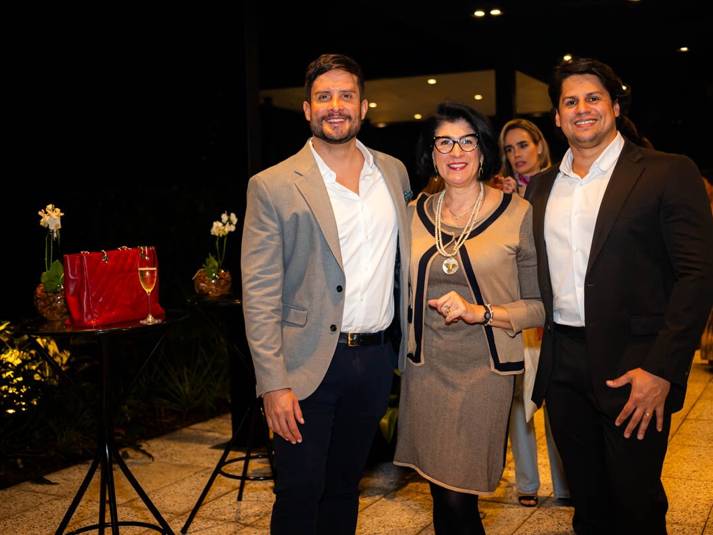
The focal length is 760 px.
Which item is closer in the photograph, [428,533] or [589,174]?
[589,174]

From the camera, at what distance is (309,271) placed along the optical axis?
2.41 m

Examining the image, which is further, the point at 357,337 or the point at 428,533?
the point at 428,533

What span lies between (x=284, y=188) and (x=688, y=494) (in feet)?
8.78

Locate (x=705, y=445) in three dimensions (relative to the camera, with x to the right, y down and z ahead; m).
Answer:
(2.12, 1.08, 4.60)

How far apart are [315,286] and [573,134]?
0.92 metres

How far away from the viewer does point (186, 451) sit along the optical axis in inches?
191

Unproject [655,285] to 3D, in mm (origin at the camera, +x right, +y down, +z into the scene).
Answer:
(879, 54, 2228)

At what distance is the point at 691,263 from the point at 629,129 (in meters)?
0.60

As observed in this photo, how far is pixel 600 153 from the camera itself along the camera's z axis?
7.74ft

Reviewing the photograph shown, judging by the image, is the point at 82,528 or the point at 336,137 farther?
the point at 82,528

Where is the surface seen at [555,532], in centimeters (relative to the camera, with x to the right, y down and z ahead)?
(88, 116, 334)

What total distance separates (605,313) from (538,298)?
0.90 feet

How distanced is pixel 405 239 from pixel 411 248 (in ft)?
0.12

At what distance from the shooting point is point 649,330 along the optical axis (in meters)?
2.22

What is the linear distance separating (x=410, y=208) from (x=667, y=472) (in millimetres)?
2462

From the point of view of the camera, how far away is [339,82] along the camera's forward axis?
96.7 inches

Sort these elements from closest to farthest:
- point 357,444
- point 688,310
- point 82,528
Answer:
point 688,310 < point 357,444 < point 82,528

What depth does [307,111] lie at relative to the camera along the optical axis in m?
2.55

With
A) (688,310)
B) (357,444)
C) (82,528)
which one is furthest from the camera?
(82,528)

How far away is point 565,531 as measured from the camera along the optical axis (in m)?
3.35

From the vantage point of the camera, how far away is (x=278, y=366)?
7.64 feet

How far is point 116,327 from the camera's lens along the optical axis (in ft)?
9.47
